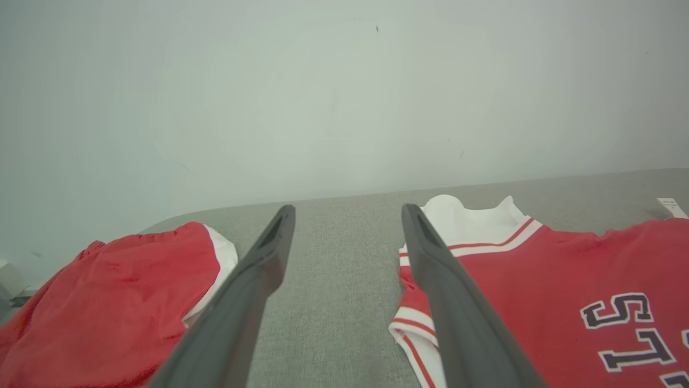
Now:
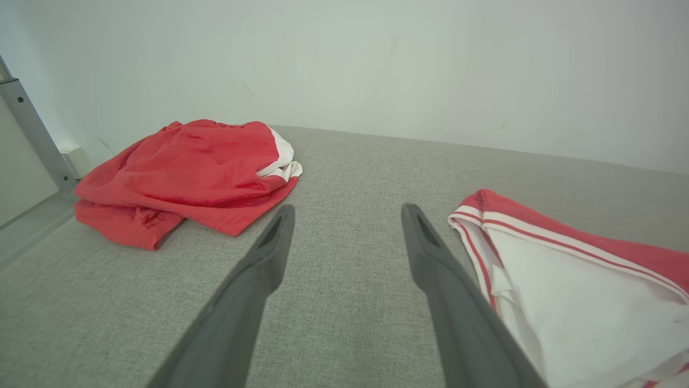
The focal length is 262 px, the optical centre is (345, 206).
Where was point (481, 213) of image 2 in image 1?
hidden
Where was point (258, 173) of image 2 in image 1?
[193, 311]
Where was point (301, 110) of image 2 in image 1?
[249, 181]
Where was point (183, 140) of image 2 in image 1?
[101, 272]
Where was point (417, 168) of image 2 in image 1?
[382, 245]
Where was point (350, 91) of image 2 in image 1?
[297, 153]
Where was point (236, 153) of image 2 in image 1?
[167, 276]
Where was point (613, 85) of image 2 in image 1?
[552, 101]
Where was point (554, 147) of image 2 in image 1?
[512, 168]
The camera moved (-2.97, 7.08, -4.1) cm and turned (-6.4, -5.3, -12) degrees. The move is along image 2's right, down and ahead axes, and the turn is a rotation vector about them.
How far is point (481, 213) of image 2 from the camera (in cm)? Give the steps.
In image 1: hidden, so can't triangulate
Depth by eye ≈ 24.7 cm
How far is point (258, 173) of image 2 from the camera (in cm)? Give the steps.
In image 1: (193, 311)
Lens distortion: small
Without the rotation = (193, 311) rotated by (6.4, 5.3, 12) degrees = (214, 246)
Shift in y = 246 − 173 = 73 px
Pixels from centre = 246 − 206 = 40 px
Depth = (focal length × move down − pixels from centre × move ahead) ÷ shift = (262 × 7.08 − 40 × (-4.1)) ÷ 73 = (1854.96 − (-164)) ÷ 73 = 2018.96 ÷ 73 = 27.7 cm
